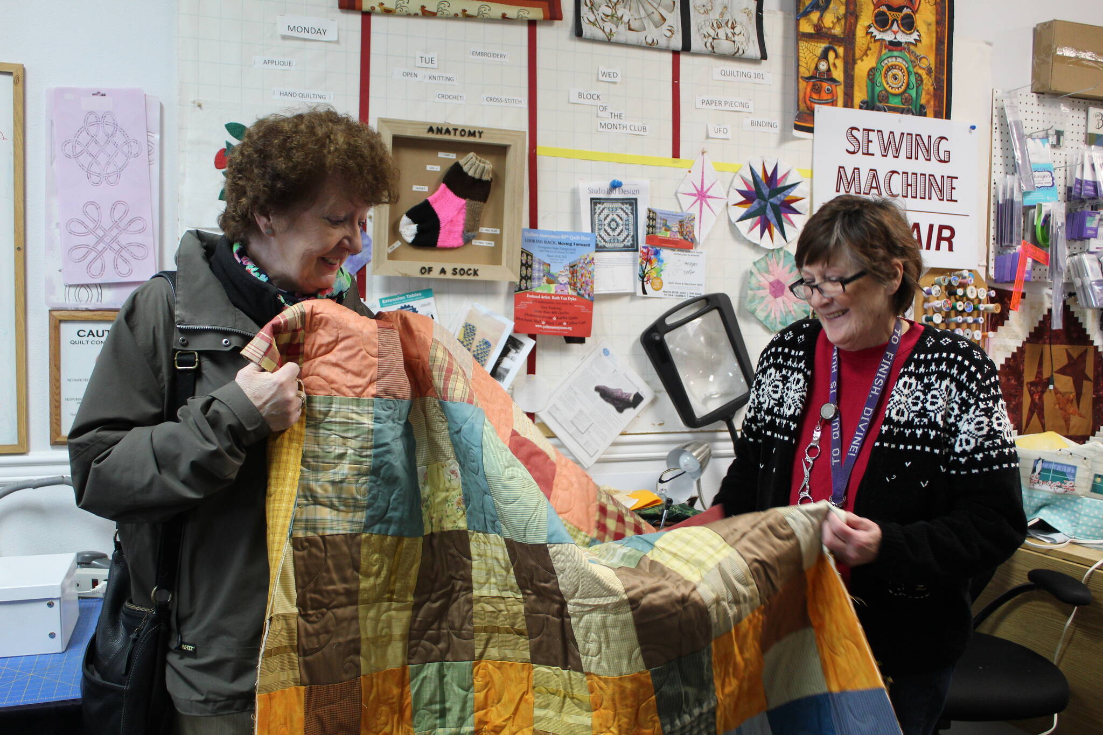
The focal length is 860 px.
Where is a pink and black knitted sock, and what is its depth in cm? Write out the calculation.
Pixel: (450, 207)
Edges: (417, 246), (489, 161)
Apparent size = √((489 - 417)² + (246 - 161)²) = 111 px
True size ≈ 21.0 cm
Depth = focal length · true size / apparent size = 860 · 21.0 / 111 = 162.7 cm
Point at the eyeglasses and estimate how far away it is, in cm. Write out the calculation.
Pixel: (823, 287)
Edges: (790, 290), (865, 273)
Apparent size = √((865 - 790)² + (290 - 273)²) = 77 px
True size ≈ 10.8 cm
Depth = focal length · true size / apparent size = 860 · 10.8 / 77 = 120.6 cm
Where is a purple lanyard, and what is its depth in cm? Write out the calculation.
Pixel: (863, 420)
Edges: (832, 504), (898, 319)
Apparent size = √((898 - 832)² + (504 - 319)²) = 196 px
True size ≈ 26.6 cm
Depth = focal length · true size / apparent size = 860 · 26.6 / 196 = 116.7 cm
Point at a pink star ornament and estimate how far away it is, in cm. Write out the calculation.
Pixel: (702, 195)
Edges: (702, 151), (704, 239)
Apparent size = √((704 - 702)² + (239 - 151)²) = 88 px
True size ≈ 18.4 cm
Depth = focal length · true size / apparent size = 860 · 18.4 / 88 = 179.8 cm
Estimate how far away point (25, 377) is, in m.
1.507
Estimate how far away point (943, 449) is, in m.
1.123
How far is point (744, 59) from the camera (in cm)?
180.7
